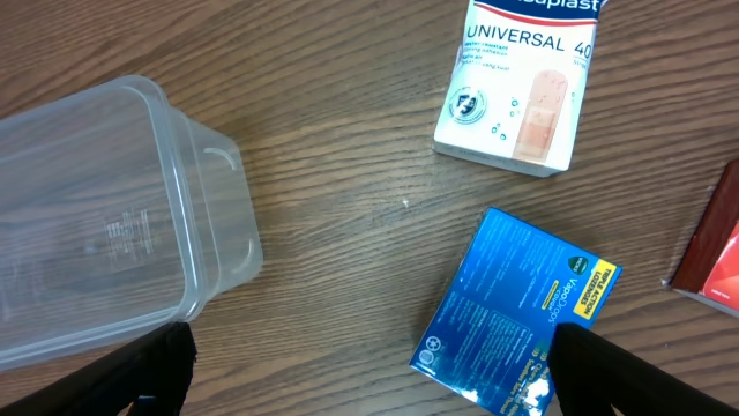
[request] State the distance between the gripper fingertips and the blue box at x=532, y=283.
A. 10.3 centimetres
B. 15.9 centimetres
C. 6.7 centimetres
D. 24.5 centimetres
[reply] B.
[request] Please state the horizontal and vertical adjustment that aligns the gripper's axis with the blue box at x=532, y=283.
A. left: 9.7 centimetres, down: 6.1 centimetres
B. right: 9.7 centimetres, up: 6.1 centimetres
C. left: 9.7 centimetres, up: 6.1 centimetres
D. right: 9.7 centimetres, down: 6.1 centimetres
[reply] D.
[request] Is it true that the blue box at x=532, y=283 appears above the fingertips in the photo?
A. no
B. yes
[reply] B.
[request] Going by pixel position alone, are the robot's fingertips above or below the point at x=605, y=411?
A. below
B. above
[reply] B.
